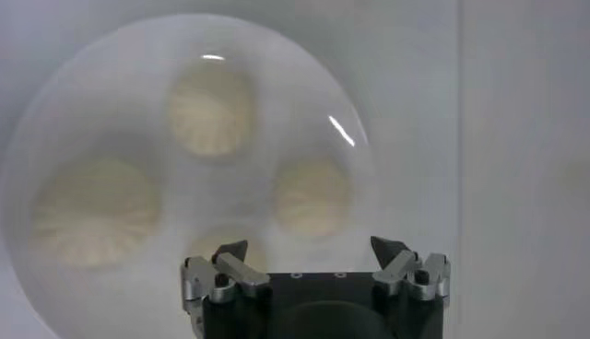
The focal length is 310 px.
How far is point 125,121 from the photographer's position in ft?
0.813

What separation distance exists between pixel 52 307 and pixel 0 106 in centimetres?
15.3

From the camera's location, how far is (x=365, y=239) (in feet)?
1.071

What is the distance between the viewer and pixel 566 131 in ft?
1.406

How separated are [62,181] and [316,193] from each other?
21.5 centimetres

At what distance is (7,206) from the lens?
0.220 m

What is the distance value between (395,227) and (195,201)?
0.735ft

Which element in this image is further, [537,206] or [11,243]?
[537,206]

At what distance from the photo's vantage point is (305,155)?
30.8cm

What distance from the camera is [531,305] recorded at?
39.2 centimetres

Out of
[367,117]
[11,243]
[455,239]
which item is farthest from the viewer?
[455,239]

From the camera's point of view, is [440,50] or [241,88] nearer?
[241,88]

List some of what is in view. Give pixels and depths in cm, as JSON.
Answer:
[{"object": "baozi", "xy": [312, 197], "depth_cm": 31.1}]

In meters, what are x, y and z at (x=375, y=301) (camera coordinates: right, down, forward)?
(0.037, 0.061, 0.145)

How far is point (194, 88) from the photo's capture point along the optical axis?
0.267 metres

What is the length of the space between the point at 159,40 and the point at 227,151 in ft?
0.348

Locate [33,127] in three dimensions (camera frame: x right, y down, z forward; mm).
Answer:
(-195, -33, 223)

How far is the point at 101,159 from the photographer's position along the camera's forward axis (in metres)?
0.242
